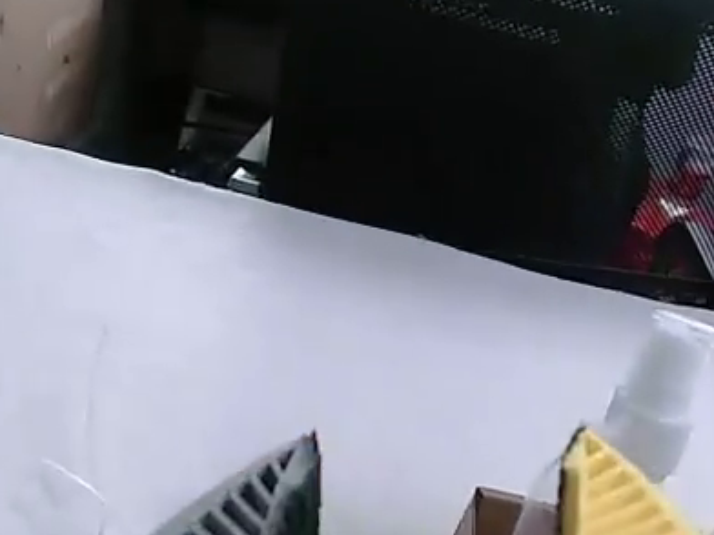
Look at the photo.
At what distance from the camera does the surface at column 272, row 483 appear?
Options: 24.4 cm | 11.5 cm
11.5 cm
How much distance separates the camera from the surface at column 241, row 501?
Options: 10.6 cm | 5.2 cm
10.6 cm
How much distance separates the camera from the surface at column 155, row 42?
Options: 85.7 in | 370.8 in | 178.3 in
85.7 in
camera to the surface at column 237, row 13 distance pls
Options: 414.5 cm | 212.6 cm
212.6 cm
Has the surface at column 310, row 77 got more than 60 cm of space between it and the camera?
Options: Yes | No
Yes
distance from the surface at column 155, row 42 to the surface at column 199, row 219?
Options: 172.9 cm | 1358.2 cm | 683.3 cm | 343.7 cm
172.9 cm
